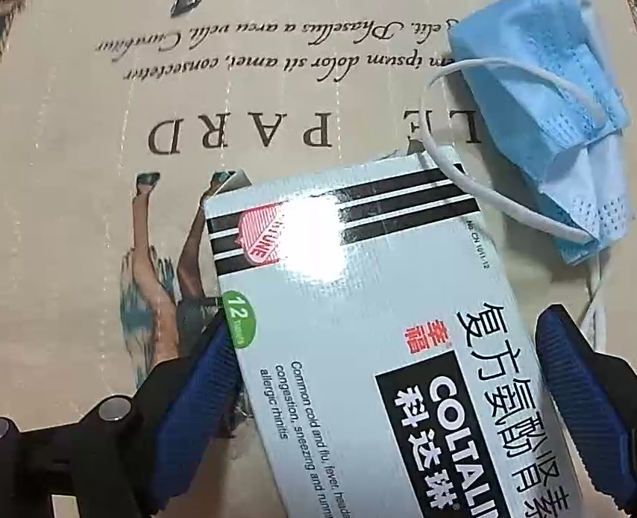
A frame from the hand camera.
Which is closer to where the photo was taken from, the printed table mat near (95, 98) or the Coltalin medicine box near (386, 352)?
Coltalin medicine box
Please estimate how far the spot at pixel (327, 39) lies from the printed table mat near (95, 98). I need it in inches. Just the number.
3.4
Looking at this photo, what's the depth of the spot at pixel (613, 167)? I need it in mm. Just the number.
111
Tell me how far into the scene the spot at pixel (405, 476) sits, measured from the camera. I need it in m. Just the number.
0.096
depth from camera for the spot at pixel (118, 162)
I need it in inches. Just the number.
5.5
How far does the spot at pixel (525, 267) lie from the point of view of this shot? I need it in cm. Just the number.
12.7
